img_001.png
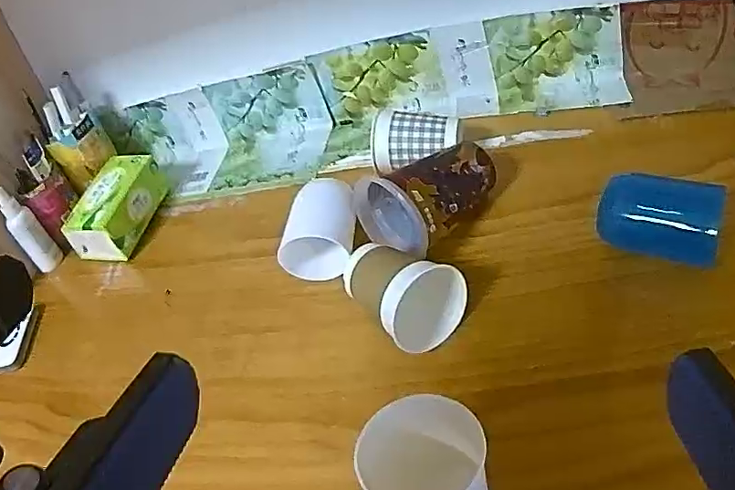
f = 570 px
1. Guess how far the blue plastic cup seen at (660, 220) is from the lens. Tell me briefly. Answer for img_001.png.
42.3 cm.
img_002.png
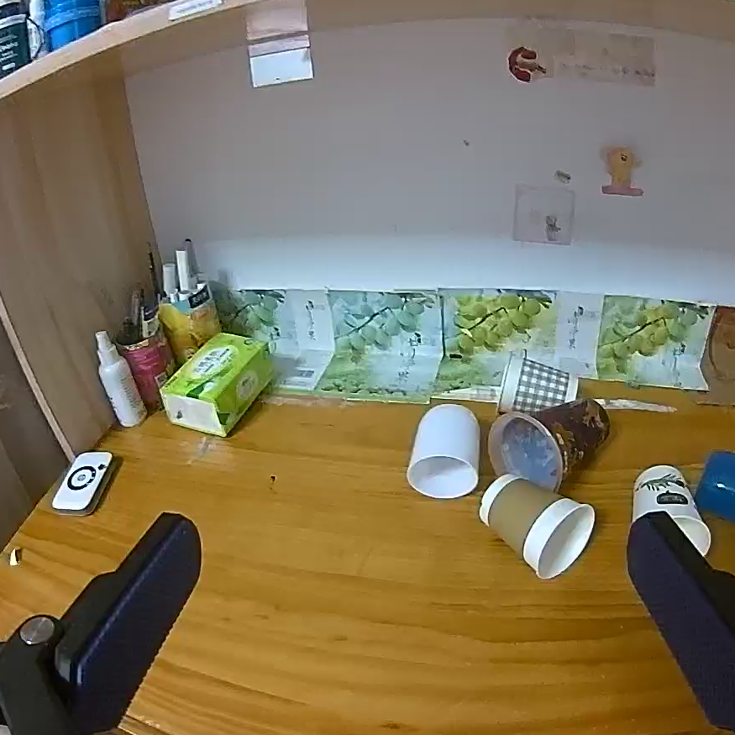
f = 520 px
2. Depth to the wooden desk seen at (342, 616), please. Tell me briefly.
I'd say 39.6 cm.
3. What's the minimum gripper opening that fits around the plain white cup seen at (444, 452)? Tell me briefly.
Close to 6.5 cm.
